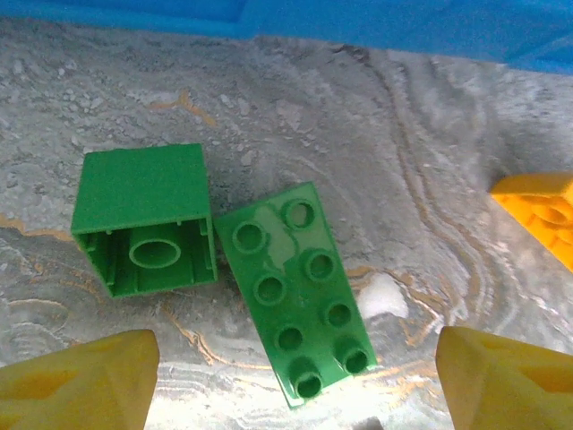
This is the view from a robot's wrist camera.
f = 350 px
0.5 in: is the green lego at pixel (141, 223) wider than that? yes
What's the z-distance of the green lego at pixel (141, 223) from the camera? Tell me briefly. In this image, the depth of the green lego at pixel (141, 223) is roughly 3.2 in.
